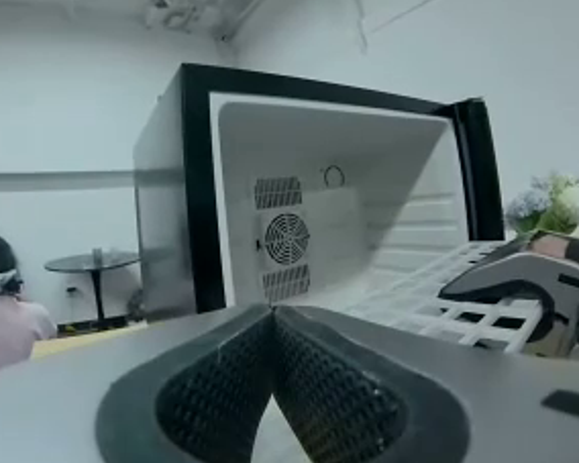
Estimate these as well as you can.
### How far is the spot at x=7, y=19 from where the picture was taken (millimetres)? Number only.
1665

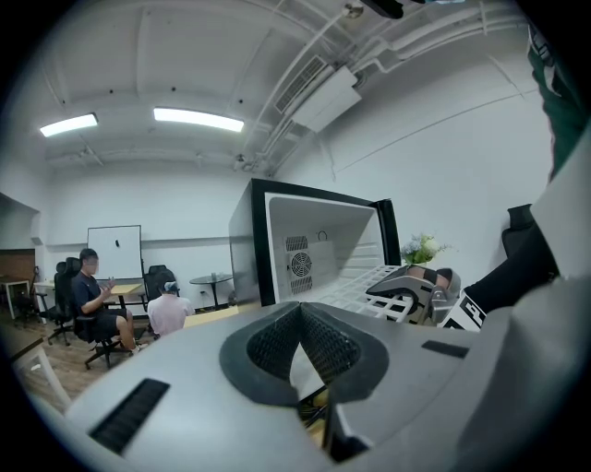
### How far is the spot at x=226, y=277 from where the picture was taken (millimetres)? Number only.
2301

